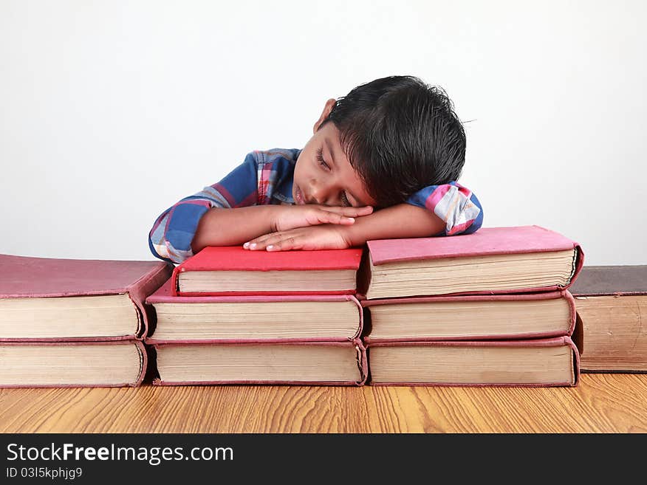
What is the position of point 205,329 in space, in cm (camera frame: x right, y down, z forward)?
(-17, 13, 98)

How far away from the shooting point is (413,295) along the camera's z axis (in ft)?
3.17

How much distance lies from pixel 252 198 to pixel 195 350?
0.58m

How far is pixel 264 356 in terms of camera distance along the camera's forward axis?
982mm

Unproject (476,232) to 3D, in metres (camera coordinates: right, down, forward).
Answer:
(0.28, -0.02, 1.22)

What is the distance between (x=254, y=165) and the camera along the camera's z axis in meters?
1.50

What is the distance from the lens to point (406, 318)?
0.98m

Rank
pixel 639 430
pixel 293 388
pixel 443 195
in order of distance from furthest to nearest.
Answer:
1. pixel 443 195
2. pixel 293 388
3. pixel 639 430

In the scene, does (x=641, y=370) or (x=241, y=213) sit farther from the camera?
(x=241, y=213)

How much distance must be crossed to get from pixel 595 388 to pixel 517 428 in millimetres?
211

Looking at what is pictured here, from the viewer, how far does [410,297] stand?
97 centimetres

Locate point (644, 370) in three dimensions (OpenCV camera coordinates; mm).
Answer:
(499, 200, 1044)

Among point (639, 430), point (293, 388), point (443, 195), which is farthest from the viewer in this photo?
point (443, 195)

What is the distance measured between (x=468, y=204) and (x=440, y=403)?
0.45 m

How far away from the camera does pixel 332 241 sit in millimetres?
1184

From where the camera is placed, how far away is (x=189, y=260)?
3.44 ft

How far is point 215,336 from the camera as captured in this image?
98 centimetres

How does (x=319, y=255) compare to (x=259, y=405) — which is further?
(x=319, y=255)

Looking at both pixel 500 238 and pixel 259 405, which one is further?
pixel 500 238

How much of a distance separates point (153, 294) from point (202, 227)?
272 millimetres

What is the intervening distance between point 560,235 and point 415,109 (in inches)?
15.4

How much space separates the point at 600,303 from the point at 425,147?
0.45 m
